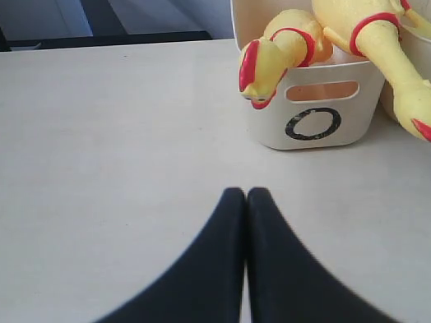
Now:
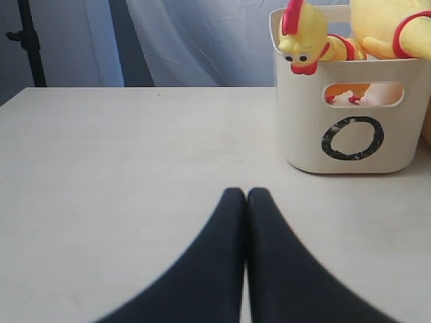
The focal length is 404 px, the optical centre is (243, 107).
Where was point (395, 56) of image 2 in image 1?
[352, 54]
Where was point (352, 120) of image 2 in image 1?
[312, 111]
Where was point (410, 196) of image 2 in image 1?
[362, 168]
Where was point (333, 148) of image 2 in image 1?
[296, 132]
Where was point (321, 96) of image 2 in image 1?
[283, 95]
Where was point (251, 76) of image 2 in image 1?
[218, 12]
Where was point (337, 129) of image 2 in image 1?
[299, 118]
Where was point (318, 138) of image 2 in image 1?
[282, 126]
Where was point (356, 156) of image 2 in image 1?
[316, 136]
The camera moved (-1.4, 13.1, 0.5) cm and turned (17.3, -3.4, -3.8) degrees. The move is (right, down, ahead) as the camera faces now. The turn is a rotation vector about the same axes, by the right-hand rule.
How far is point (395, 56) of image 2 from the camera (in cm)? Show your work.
In image 1: (352, 54)
Lens distortion: small
Without the rotation = (352, 54) rotated by (-17.3, 3.4, 3.8) degrees = (379, 186)
Parallax in y = 186 - 56 = 130 px
Pixels from centre = 186 - 107 = 79 px
Depth = (focal length · move down - pixels from centre · move ahead) / parallax = (404 · 13.1 - 79 · 0.5) / 130 = (5292.4 - 39.5) / 130 = 5252.9 / 130 = 40.4 cm
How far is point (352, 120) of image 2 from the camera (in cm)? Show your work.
In image 1: (312, 111)
Lens distortion: small
Without the rotation = (312, 111) rotated by (-17.3, 3.4, 3.8) degrees = (337, 244)
Parallax in y = 244 - 120 = 124 px
Pixels from centre = 244 - 107 = 137 px
Depth = (focal length · move down - pixels from centre · move ahead) / parallax = (404 · 13.1 - 137 · 0.5) / 124 = (5292.4 - 68.5) / 124 = 5223.9 / 124 = 42.1 cm
